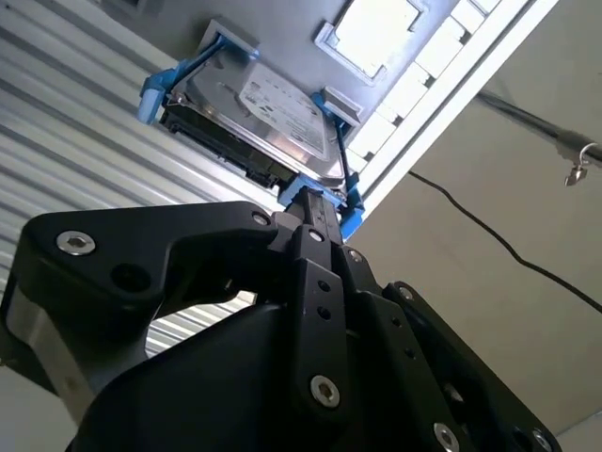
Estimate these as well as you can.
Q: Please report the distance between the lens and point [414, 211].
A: 1.299 meters
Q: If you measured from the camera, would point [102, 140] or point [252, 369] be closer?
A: Point [252, 369]
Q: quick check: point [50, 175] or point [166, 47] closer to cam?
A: Point [166, 47]
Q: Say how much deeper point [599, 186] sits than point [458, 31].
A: 0.953 meters
